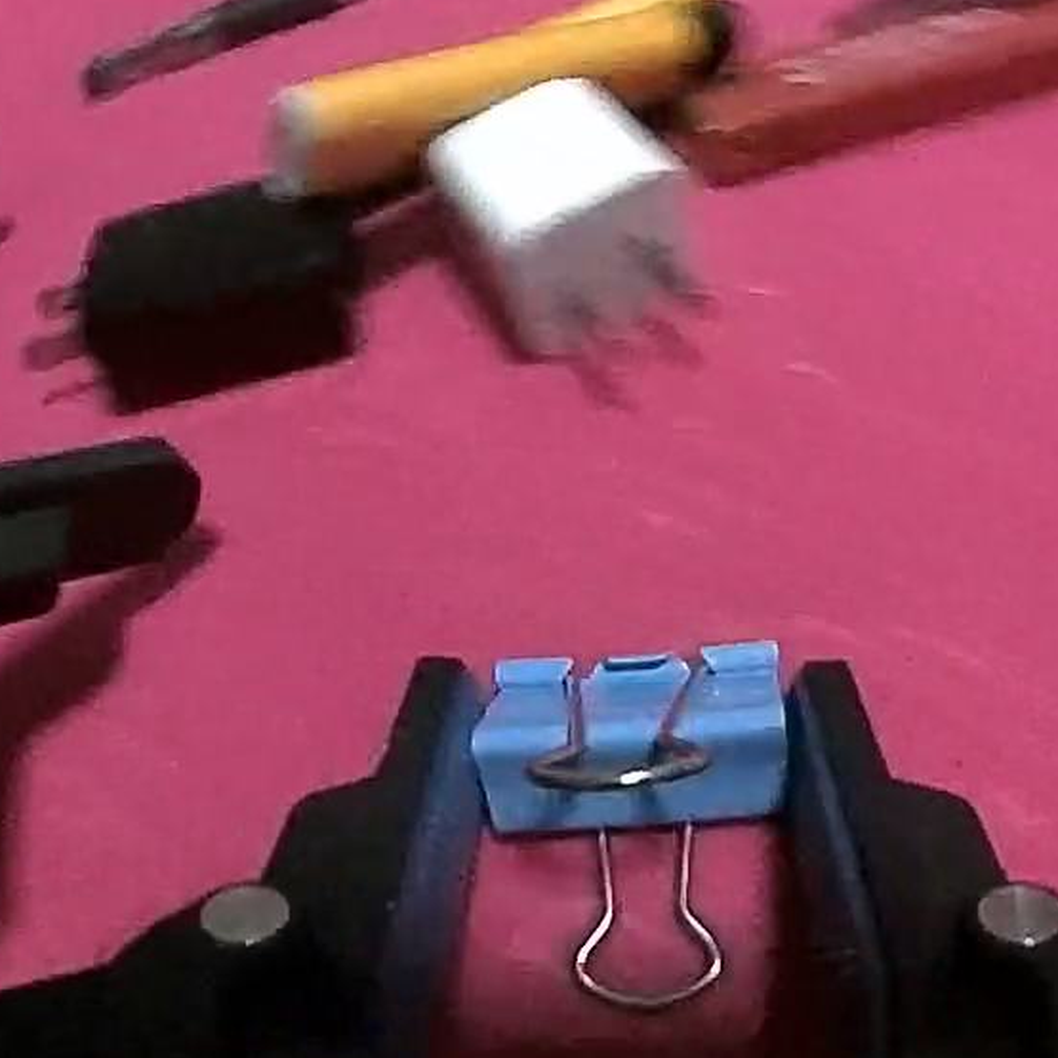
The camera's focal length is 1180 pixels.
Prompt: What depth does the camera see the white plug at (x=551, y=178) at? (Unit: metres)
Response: About 0.161 metres.

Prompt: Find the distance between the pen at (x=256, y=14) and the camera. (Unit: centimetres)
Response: About 25.0 centimetres.

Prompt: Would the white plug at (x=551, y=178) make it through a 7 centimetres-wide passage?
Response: Yes.

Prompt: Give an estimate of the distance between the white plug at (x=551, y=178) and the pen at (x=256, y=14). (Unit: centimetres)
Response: About 12.9 centimetres.

